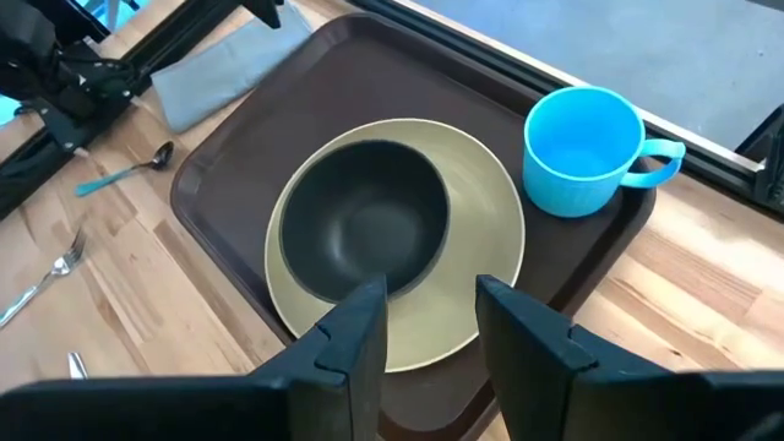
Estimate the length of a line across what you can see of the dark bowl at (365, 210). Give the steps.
Physical size ≈ 14.6 cm
Edge pixels: (282, 221), (447, 221)
Apparent size = 447 - 282 = 165 px
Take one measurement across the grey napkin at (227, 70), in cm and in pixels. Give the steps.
Physical size ≈ 23.7 cm
Edge pixels: (162, 106), (307, 27)
Apparent size = sqrt((307 - 162)^2 + (106 - 27)^2) = 165 px
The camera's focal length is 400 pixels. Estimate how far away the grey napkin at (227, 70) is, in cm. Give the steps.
Distance = focal length * physical size / apparent size = 400 * 23.7 / 165 = 57.5 cm
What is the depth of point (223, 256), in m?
0.440
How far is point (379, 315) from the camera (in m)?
0.084
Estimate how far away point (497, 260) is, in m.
0.357
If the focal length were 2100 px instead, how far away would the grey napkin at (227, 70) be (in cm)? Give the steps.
Distance = focal length * physical size / apparent size = 2100 * 23.7 / 165 = 301.6 cm
